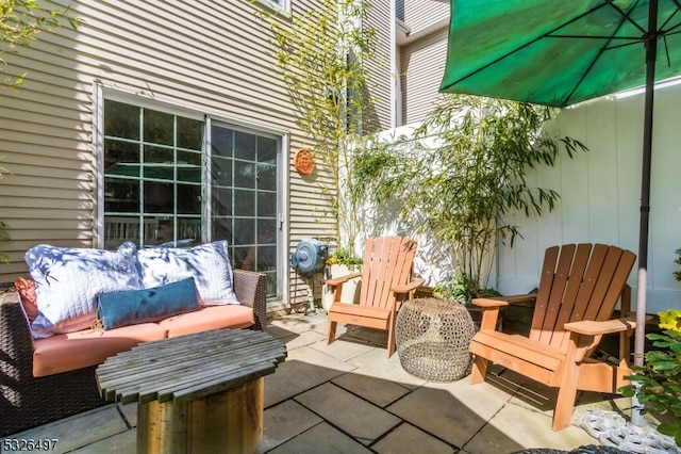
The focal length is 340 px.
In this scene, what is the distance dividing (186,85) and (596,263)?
357cm

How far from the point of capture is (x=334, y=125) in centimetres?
434

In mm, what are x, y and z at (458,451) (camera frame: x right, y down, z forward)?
(564, 1075, 1616)

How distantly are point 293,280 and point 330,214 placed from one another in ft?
3.29

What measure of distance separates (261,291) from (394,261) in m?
1.23

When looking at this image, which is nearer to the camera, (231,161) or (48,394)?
(48,394)

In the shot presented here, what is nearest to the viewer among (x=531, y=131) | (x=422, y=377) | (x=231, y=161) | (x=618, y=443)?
(x=618, y=443)

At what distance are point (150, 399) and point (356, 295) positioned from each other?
2.81m

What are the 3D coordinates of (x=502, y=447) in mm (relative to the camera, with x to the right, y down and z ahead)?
(792, 1072, 1643)

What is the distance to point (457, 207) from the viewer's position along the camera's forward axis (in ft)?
9.84

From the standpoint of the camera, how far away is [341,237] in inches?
176

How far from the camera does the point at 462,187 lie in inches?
114

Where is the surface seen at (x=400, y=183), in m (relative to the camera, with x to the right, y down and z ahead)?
(0.65, -0.46, 3.62)

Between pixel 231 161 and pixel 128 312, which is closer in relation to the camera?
pixel 128 312

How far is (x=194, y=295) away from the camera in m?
2.53

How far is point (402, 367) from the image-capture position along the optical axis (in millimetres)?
2510

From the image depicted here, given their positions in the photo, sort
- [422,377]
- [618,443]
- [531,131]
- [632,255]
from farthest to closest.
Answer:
[531,131], [422,377], [632,255], [618,443]

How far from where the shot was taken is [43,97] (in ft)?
7.90

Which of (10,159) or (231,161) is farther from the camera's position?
(231,161)

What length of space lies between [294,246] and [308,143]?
128 cm

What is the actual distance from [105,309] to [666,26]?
155 inches

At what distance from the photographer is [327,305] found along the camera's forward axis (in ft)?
13.4

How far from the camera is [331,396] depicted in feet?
6.90
